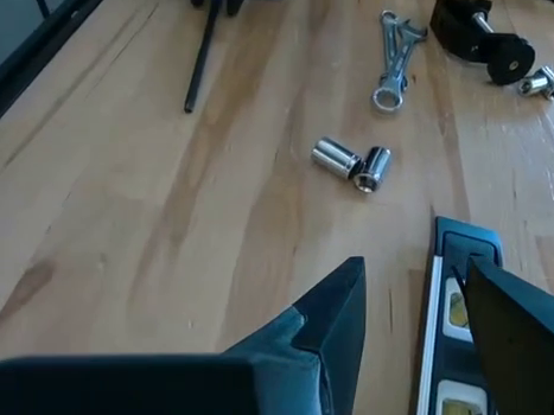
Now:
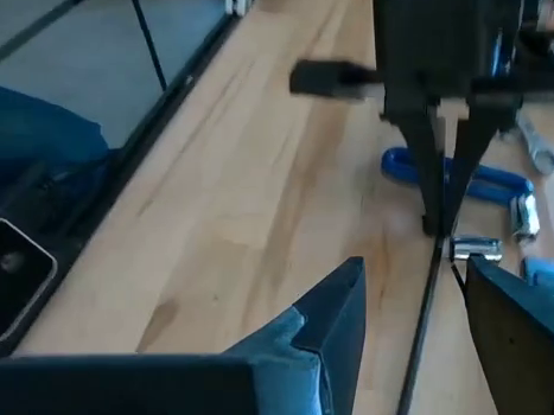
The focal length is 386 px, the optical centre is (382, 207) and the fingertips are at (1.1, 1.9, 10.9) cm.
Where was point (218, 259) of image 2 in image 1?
[107, 216]
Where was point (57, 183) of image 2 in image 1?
out of view
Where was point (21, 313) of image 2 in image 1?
out of view
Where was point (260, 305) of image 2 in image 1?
[157, 265]
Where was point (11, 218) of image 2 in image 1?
out of view
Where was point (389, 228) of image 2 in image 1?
[305, 184]
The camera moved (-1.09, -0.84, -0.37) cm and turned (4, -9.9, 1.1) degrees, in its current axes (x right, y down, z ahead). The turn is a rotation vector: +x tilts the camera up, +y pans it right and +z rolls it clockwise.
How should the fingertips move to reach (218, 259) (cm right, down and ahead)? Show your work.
In image 1: (107, 216)
Lens distortion: small, but the point shifts too little to triangulate reliably
Depth: about 21.3 cm
Right of the camera = (x - centre x) * depth / focal length = (218 - 382) * 21.3 / 386 = -9.0 cm
Down from the camera = (y - centre y) * depth / focal length = (259 - 207) * 21.3 / 386 = 2.9 cm
Offset = (right, down, depth) - fingertips = (-9.0, 2.9, 21.3) - (1.1, 1.9, 10.9) = (-10.1, 1.0, 10.4) cm
Between the fingers? no
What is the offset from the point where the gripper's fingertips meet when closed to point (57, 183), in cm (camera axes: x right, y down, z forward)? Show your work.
In image 1: out of view, so can't triangulate
Depth: about 20.7 cm
Right of the camera: about -17.7 cm
Down from the camera: about -1.3 cm
Offset = (right, down, depth) - fingertips = (-17.7, -1.3, 20.7) - (1.1, 1.9, 10.9) = (-18.8, -3.2, 9.8) cm
Between the fingers? no
